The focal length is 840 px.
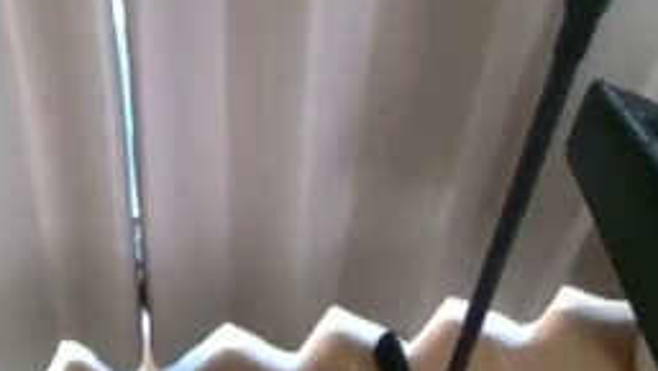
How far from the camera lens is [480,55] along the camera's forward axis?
965mm

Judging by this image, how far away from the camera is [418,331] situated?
1.39 meters

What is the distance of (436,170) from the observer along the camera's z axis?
1.11 m

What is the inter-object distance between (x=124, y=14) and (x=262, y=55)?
0.18 m

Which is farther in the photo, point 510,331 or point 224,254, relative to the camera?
point 510,331

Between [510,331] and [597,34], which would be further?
[510,331]

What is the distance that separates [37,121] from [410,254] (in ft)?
1.85

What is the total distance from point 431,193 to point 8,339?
0.62 m

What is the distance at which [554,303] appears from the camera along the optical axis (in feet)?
4.88

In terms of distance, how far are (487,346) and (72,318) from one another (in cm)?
66.9

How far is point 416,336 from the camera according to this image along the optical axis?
4.592 feet

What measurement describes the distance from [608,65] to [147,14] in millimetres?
567

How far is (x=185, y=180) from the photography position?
101.8 cm

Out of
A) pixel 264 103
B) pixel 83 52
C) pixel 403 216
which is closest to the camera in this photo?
pixel 83 52

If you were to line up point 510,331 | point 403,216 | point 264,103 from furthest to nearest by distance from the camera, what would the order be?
point 510,331, point 403,216, point 264,103

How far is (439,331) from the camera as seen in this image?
1.44 metres

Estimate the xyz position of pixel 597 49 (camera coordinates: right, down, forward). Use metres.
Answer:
(0.314, -0.164, 1.046)

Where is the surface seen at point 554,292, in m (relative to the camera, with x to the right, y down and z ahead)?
(0.355, 0.170, 1.425)

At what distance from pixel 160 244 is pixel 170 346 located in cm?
24.8

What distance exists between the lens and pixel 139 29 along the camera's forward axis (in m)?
0.81

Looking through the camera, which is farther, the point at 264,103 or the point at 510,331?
the point at 510,331

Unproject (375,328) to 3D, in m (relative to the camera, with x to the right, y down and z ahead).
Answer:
(0.069, 0.229, 1.396)

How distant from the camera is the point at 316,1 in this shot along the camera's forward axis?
2.812 feet
